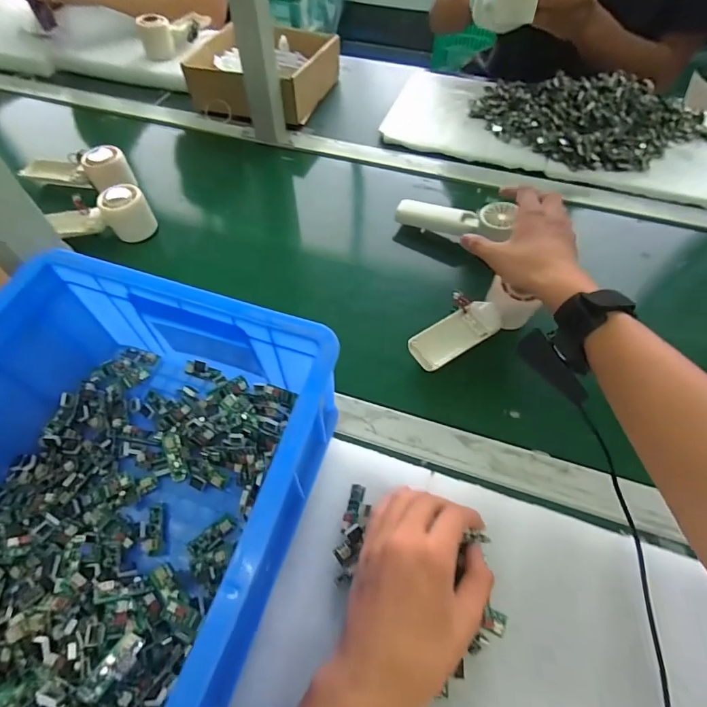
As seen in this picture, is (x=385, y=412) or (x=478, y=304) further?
(x=478, y=304)

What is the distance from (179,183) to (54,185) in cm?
75.5

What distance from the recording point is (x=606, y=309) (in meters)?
0.313

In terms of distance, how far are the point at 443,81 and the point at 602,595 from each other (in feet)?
2.795

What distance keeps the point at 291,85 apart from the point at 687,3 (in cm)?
68.5

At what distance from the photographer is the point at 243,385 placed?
0.395 m

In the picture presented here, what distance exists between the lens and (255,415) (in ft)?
1.215

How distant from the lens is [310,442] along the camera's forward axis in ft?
1.207

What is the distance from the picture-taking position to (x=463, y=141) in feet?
2.291

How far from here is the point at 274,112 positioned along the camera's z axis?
0.661 m

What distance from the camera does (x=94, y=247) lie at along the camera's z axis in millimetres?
591

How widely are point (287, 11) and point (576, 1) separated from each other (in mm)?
1958

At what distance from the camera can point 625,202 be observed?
63.9cm

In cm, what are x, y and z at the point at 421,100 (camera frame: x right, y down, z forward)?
(12.4, -45.7, 76.0)

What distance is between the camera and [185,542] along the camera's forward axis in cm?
33.5

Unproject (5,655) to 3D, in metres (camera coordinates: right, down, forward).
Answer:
(-0.233, 0.202, 0.281)

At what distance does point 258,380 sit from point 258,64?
0.491m

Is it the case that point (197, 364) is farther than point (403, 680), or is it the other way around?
point (197, 364)

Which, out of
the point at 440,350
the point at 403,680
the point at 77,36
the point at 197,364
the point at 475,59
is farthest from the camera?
the point at 475,59

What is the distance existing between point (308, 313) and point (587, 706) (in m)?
0.452

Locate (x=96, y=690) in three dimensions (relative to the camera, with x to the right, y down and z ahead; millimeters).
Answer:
(-155, 203, 253)

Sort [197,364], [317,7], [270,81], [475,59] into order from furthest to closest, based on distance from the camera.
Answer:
[317,7] → [475,59] → [270,81] → [197,364]

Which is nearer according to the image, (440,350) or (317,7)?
(440,350)
